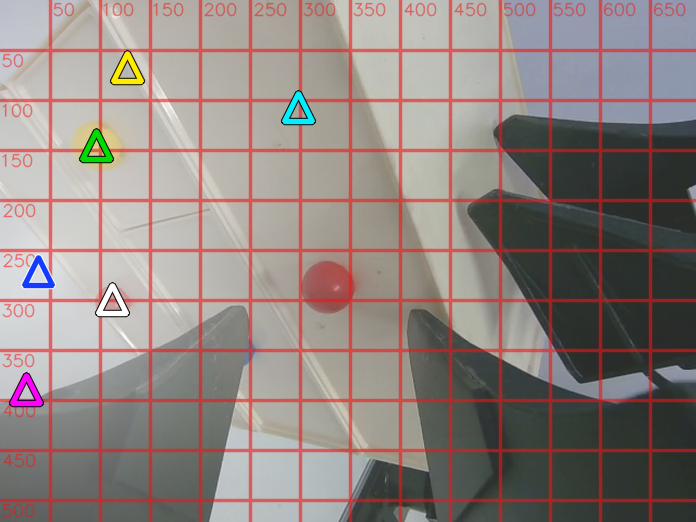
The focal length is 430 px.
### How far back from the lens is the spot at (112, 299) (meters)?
0.237 m

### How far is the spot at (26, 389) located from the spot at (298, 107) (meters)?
0.235 m

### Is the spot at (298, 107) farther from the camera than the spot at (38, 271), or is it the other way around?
the spot at (38, 271)

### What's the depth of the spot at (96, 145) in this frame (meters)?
0.160 m

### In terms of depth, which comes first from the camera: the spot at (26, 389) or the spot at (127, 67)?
the spot at (127, 67)

